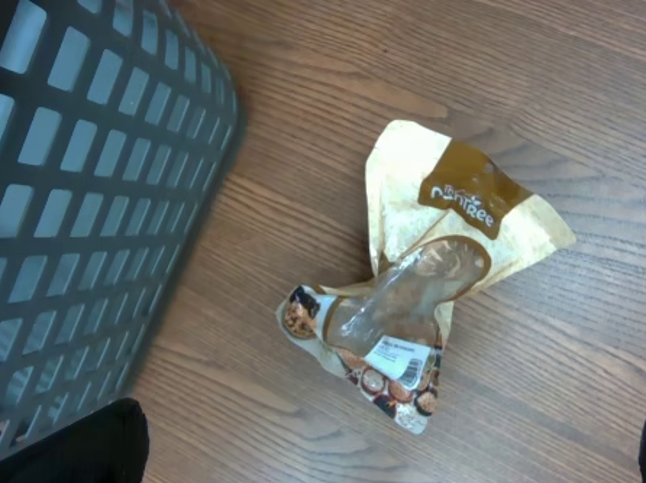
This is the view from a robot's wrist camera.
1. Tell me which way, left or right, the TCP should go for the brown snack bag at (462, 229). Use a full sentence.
In this image, the brown snack bag sits on the gripper's right.
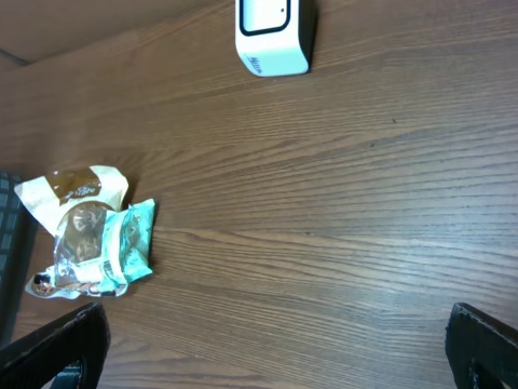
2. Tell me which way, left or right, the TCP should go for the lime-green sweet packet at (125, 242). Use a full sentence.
In this image, the lime-green sweet packet at (125, 242) sits on the gripper's left.
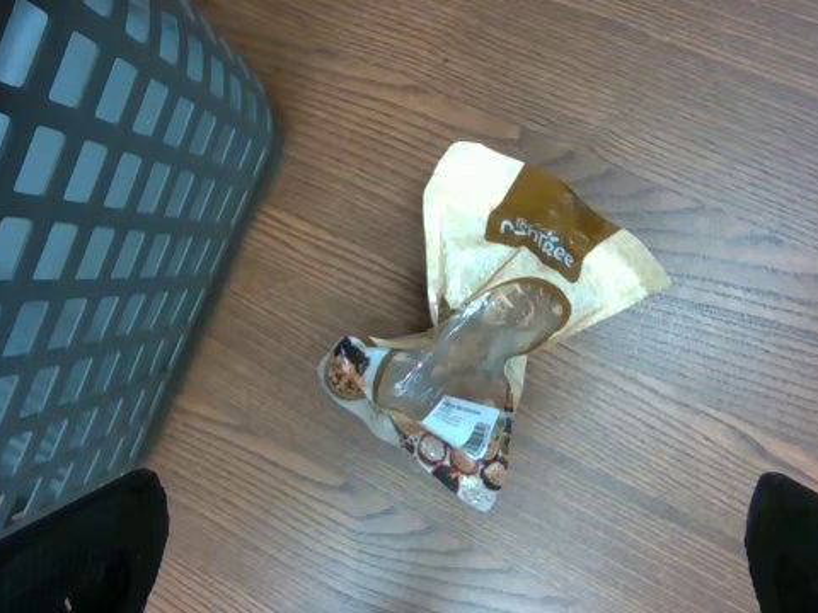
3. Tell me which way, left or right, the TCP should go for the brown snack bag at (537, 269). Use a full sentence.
In this image, the brown snack bag sits on the gripper's right.
